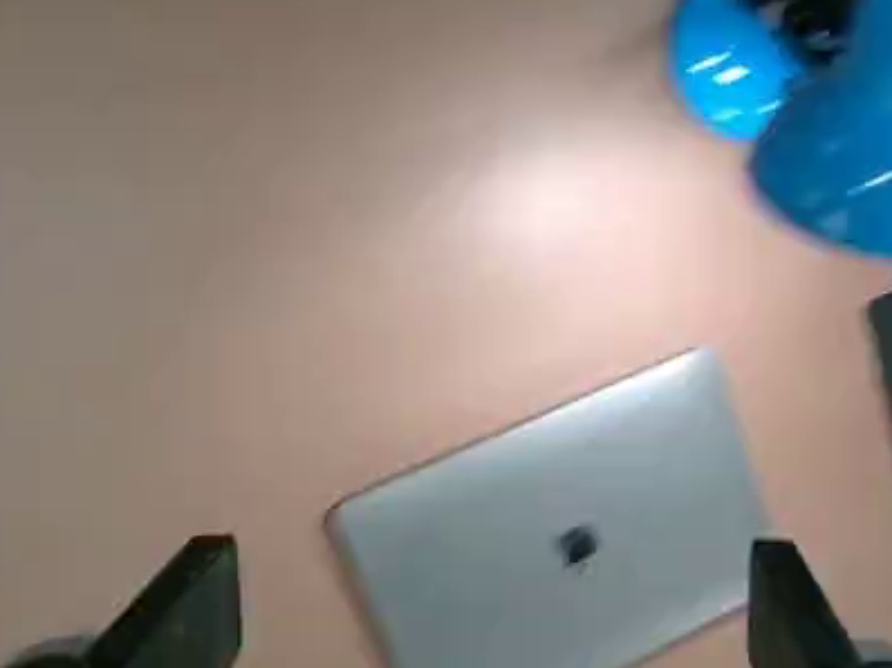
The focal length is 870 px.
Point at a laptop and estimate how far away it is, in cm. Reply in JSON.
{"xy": [539, 559], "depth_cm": 63.3}
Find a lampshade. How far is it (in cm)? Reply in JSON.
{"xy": [879, 158], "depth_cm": 34.4}
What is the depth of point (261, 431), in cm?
58.3
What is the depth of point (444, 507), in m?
0.61
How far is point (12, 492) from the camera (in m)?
0.54
